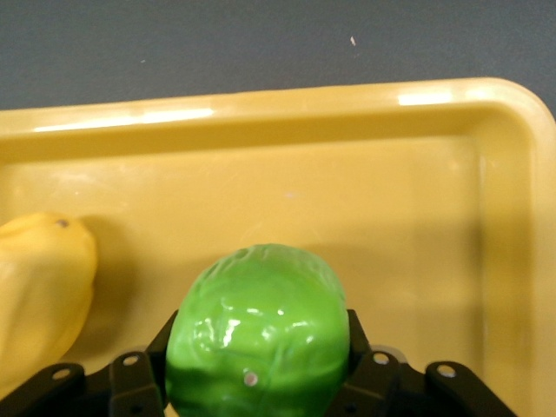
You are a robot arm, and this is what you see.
**Say the depth of the point at (187, 122).**
Approx. 173 mm.

**How far back from the lens is the green apple located at (257, 334)?**
Approx. 104 mm.

**Estimate the distance that separates the point at (232, 272) and the green apple located at (257, 334).**
Approx. 23 mm.

